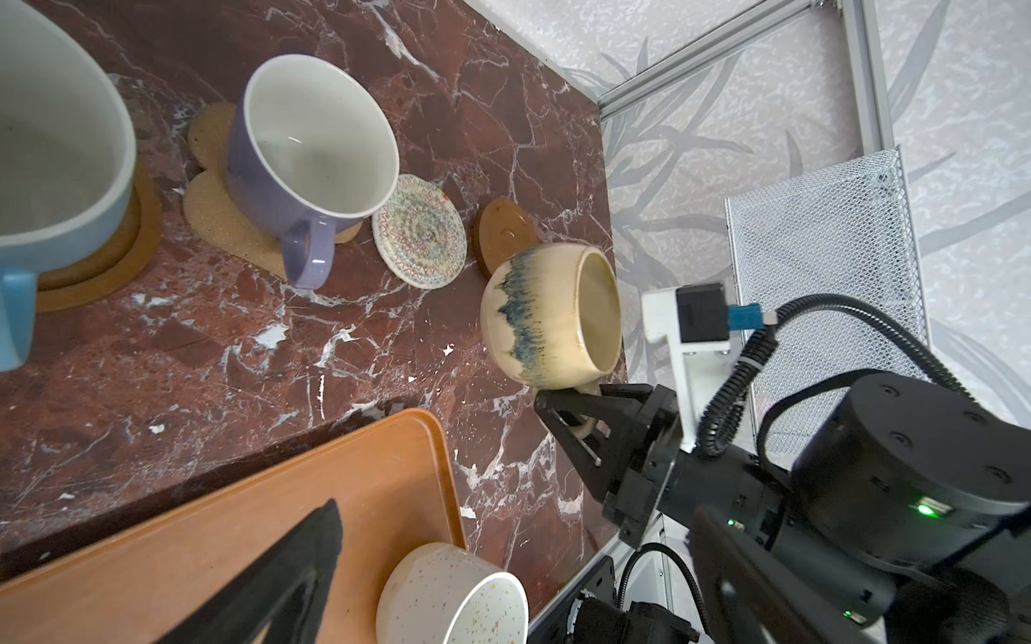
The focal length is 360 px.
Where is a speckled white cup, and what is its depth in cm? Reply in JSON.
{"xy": [449, 600], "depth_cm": 25.0}
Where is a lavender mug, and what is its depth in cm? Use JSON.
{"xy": [327, 137], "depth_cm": 26.4}
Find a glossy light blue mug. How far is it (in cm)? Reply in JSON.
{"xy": [91, 173], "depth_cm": 14.3}
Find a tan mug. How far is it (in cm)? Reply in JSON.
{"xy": [549, 307], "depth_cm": 22.5}
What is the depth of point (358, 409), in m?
0.304
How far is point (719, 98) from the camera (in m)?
0.621
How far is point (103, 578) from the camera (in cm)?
19.3
